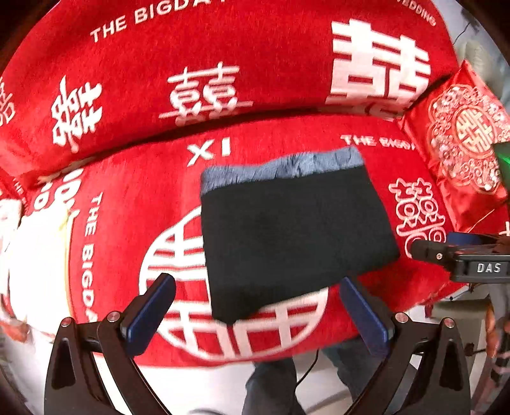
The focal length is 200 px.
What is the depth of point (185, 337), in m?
0.273
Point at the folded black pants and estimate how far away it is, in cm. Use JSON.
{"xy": [287, 230], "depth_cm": 26.7}
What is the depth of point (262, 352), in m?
0.274
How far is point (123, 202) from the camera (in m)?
0.349
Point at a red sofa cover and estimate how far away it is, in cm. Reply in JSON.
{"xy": [134, 198], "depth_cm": 35.5}
